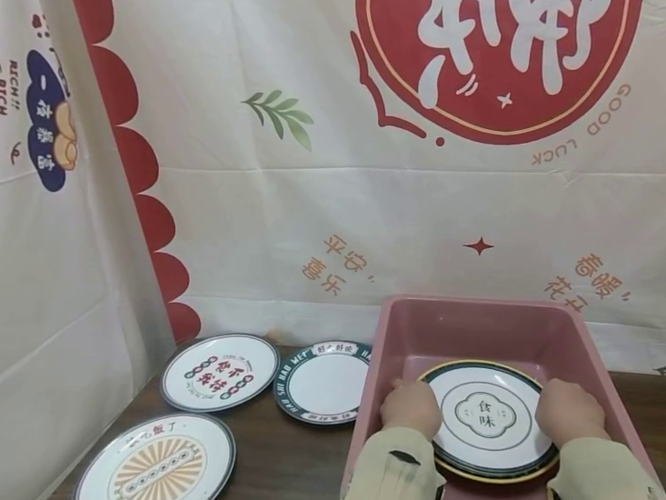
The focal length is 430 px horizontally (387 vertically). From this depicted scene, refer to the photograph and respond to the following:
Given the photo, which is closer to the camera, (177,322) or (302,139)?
(302,139)

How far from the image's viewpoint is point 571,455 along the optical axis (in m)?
0.374

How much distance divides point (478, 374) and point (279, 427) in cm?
29.6

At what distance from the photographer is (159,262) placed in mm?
724

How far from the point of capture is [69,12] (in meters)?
0.541

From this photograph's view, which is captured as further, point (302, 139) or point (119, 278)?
point (119, 278)

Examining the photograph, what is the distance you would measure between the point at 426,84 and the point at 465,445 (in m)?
0.486

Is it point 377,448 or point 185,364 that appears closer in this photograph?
point 377,448

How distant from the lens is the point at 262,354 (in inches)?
29.28

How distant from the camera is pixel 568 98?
1.598 feet

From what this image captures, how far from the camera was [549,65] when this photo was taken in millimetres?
471

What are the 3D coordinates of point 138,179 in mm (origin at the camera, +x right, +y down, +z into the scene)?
(-275, -112, 647)

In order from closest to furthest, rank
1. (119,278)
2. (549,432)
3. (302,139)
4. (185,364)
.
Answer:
(549,432), (302,139), (119,278), (185,364)

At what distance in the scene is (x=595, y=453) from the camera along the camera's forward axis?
0.352m

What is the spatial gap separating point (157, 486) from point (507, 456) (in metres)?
0.419

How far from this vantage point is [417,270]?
66.6cm

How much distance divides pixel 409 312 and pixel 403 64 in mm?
405

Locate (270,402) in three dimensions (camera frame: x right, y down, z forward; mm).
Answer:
(-90, 249, 652)

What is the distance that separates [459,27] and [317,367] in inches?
31.65

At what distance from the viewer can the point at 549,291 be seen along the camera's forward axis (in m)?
0.634

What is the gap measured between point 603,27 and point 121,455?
80.6cm

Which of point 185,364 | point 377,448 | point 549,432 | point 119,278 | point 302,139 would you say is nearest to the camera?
point 377,448

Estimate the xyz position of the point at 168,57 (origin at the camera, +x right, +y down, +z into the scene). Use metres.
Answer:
(-0.199, -0.262, 0.551)
